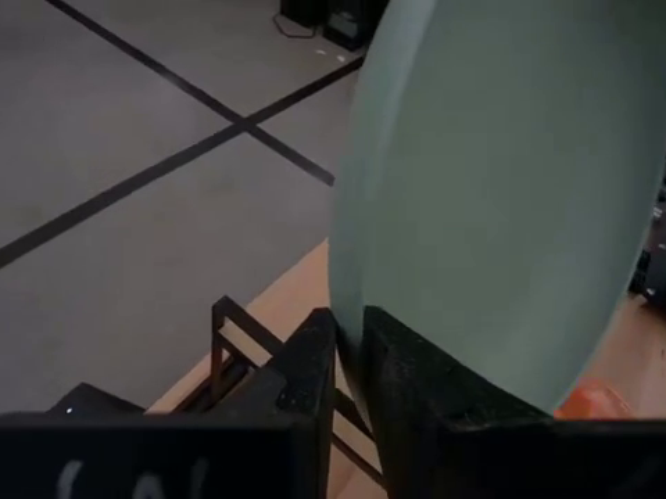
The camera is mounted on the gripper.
Question: Tell me: the point at (212, 107) or the point at (425, 463), which is nearer the camera? Reply in plain English.
Answer: Weighing the point at (212, 107) against the point at (425, 463) for camera distance, the nearer is the point at (425, 463).

Question: How far apart are the point at (60, 233) and the point at (135, 176) in real space, point to point? Reply in plain English.
Answer: Straight-line distance, the point at (60, 233) to the point at (135, 176): 0.38 meters.

Question: Find the depth of the point at (4, 173). Reply in plain English.
Answer: The camera sees the point at (4, 173) at a depth of 1.63 meters.

Question: I want to know how far the point at (318, 149) is from the point at (212, 107). Reply in plain English.
Answer: The real-world distance between the point at (318, 149) and the point at (212, 107) is approximately 0.56 meters.

Question: Say the depth of the point at (204, 340). Reply in plain English.
Answer: The distance between the lens and the point at (204, 340) is 1.39 meters.

Question: What's the z-distance of the point at (60, 233) from the camera? Reply in plain English.
Answer: The camera sees the point at (60, 233) at a depth of 1.52 meters.

Question: Distance of the point at (318, 149) from the lens? Reply in plain English.
Answer: The camera depth at the point at (318, 149) is 2.14 meters.

